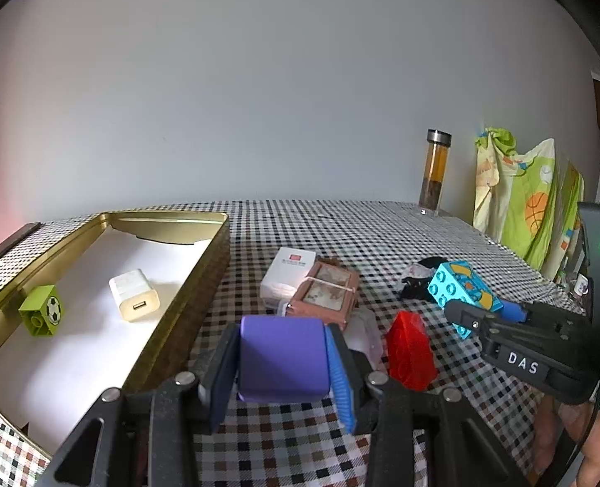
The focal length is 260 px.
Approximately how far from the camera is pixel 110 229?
0.922 ft

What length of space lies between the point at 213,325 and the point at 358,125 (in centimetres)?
50.9

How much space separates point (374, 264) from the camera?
0.32 m

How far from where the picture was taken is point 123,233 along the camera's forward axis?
287 mm

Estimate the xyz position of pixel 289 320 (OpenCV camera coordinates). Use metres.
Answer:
(-0.004, 0.034, 0.109)

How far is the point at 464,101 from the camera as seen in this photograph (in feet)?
1.81

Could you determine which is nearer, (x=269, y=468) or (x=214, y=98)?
(x=269, y=468)

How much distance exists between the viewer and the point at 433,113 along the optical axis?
0.55m

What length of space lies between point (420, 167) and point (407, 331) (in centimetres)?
57.4

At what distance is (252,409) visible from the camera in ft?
0.42

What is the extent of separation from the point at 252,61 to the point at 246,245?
373 millimetres

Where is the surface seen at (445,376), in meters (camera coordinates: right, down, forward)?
(0.118, 0.101, 0.157)

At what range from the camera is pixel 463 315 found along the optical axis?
0.16 meters

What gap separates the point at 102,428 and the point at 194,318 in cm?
13.2

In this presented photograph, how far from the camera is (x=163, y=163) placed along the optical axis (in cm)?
44.4

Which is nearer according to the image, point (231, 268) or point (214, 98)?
point (231, 268)

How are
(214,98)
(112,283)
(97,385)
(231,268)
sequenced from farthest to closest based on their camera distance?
(214,98) → (231,268) → (112,283) → (97,385)

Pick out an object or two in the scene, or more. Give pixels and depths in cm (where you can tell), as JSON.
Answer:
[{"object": "green cube", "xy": [41, 310]}, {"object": "tin", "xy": [205, 273], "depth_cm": 19.5}, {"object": "purple block", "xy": [281, 360], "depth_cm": 9.6}, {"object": "white charger", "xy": [134, 295], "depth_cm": 17.2}, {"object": "tablecloth", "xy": [372, 231], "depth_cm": 41.7}]
